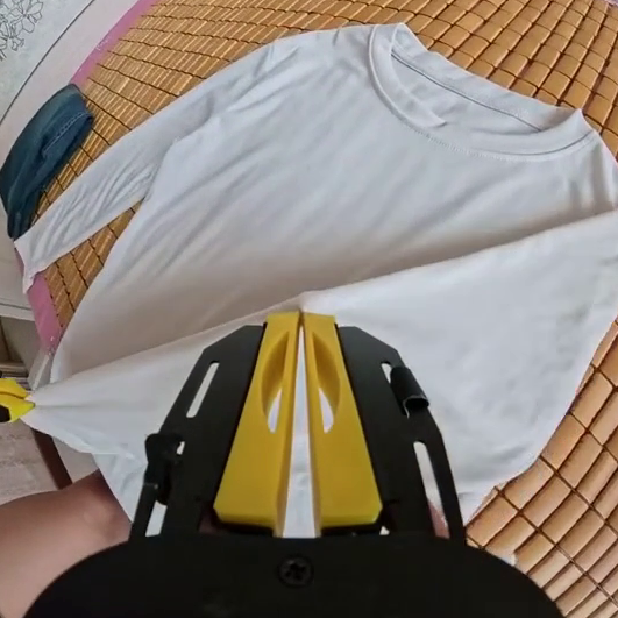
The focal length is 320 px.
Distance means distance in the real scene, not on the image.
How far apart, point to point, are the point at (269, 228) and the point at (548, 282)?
0.220 meters.
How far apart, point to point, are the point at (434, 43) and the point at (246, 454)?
0.373 meters.
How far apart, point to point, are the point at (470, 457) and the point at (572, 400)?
0.083 meters.
